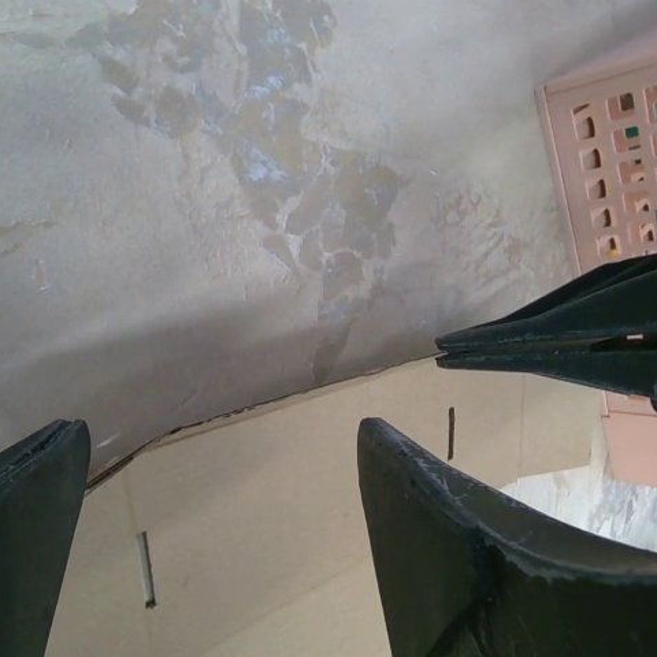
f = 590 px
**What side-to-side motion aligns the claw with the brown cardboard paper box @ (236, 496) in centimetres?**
right by 0.2 cm

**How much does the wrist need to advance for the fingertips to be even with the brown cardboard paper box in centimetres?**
2.8 cm

